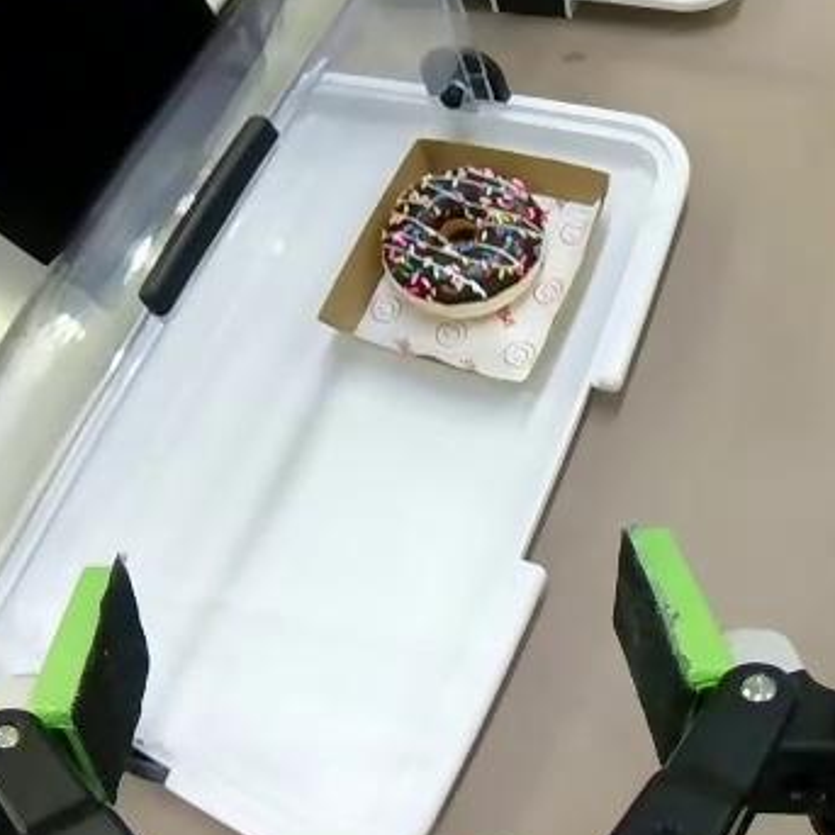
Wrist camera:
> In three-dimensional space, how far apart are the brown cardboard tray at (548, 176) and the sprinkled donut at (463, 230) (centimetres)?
Just about 6.2 centimetres.
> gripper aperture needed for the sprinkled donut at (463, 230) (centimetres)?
The sprinkled donut at (463, 230): about 9.1 centimetres.
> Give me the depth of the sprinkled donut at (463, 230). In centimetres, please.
Somewhere near 51.4 centimetres.
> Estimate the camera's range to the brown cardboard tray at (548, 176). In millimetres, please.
About 516 millimetres from the camera.
